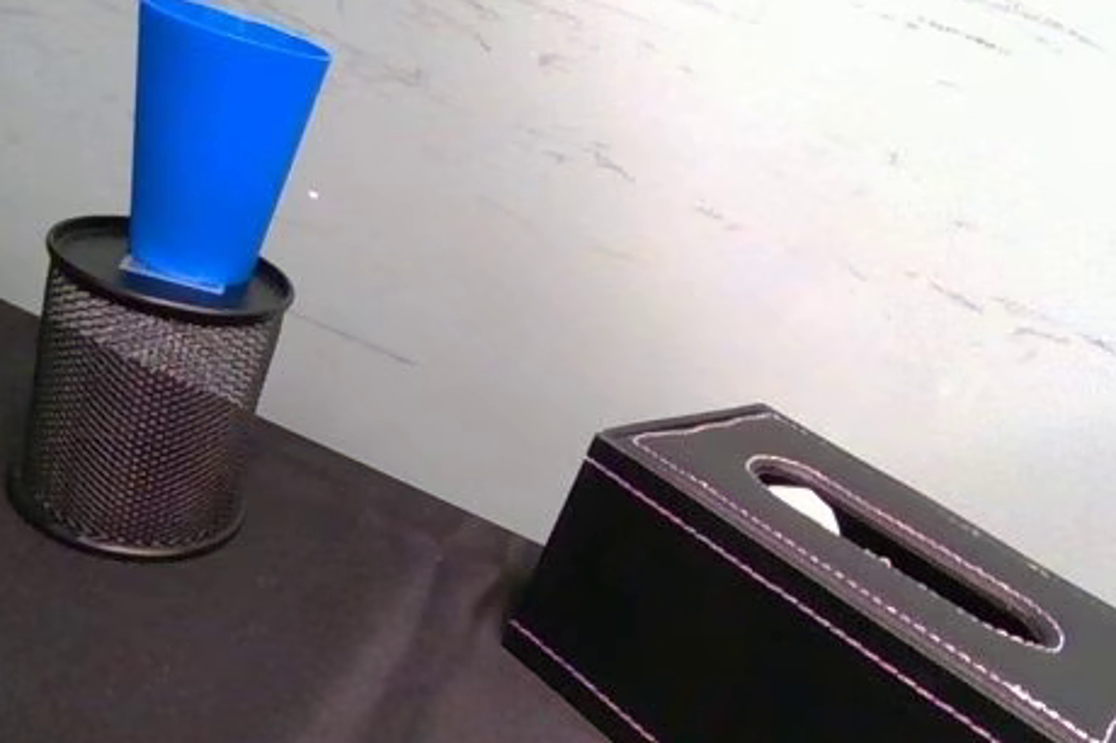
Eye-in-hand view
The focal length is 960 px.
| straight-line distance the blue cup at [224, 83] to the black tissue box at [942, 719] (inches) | 10.9 |
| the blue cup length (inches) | 3.7 |
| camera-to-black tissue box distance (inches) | 10.2 |
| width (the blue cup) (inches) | 2.0 |
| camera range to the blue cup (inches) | 11.4 |
